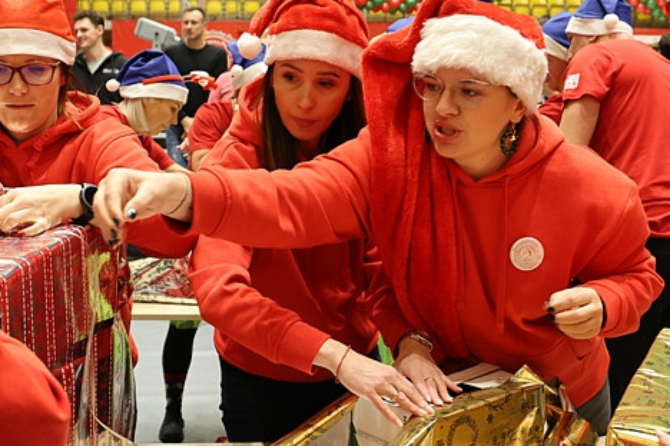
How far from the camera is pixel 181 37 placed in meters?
7.27

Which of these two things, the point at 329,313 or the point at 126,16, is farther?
the point at 126,16

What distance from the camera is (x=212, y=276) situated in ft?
6.32

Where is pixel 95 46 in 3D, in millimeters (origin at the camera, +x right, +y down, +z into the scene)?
(-1364, -1006, 5765)

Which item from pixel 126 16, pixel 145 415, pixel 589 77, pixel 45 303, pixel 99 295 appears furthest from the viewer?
pixel 126 16

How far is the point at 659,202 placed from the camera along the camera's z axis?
3360 mm

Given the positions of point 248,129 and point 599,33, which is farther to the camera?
point 599,33

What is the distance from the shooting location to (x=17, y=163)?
2.00 metres

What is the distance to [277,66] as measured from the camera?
2.13 m

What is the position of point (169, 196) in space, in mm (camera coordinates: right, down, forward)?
(-261, -42, 1597)

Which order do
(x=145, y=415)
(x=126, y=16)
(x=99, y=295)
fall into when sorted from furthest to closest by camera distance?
1. (x=126, y=16)
2. (x=145, y=415)
3. (x=99, y=295)

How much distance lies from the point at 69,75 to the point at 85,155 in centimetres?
25

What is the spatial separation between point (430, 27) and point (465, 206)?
328 millimetres

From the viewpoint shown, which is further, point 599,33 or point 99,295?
point 599,33

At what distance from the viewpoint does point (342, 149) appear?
1.90m

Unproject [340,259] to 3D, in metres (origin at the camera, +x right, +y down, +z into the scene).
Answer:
(0.01, 0.08, 2.09)

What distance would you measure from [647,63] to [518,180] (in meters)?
1.85

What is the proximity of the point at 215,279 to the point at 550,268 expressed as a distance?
2.05 feet

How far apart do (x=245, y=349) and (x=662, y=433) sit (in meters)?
1.10

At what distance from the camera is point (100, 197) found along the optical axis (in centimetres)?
152

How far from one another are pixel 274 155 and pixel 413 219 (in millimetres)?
434

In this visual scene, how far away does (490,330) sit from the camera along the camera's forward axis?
1847mm

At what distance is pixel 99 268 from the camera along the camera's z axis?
1.72m
